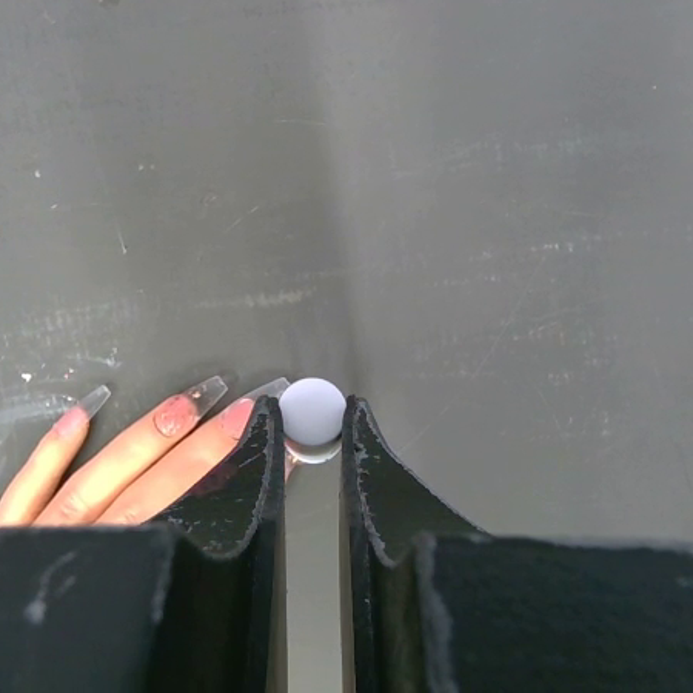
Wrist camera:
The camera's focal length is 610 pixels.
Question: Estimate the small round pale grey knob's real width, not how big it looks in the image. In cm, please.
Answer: 1.3 cm

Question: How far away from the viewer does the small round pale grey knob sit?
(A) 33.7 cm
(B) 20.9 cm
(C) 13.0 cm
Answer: C

